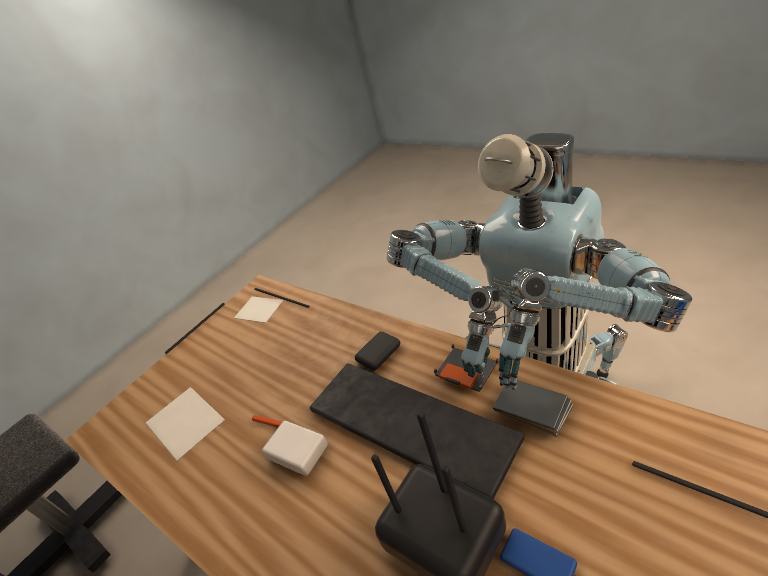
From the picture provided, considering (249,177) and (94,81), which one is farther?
(249,177)

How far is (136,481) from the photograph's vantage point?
1311 millimetres

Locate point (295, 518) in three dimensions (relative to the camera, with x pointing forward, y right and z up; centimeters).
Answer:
(112.1, -20.4, -53.2)

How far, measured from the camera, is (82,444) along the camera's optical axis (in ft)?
4.812

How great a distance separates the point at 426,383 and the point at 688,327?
152.2cm

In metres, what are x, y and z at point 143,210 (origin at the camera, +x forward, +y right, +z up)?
(2.993, -1.483, 0.478)

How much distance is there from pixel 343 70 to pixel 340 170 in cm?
81.9

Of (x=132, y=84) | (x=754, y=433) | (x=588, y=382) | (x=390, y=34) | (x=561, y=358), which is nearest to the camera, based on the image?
(x=754, y=433)

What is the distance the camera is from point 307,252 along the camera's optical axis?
11.370ft

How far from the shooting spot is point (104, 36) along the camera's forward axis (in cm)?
262.4

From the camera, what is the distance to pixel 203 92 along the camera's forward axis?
10.297ft

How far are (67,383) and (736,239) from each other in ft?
12.505

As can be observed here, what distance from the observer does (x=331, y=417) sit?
1.292 meters

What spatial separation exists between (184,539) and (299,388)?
46.8 centimetres

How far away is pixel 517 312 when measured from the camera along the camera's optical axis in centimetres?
105.6

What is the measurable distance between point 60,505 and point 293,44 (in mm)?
3235

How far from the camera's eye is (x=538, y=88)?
11.529 feet

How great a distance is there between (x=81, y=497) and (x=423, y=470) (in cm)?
202.6

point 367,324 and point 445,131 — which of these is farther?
point 445,131

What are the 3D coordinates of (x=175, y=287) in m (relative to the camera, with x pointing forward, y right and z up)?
(3.276, -1.407, 0.003)

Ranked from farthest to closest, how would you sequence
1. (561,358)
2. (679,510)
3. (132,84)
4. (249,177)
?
(249,177) > (132,84) > (561,358) > (679,510)

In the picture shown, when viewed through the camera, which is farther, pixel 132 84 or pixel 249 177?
pixel 249 177

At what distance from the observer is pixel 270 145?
3.647 metres
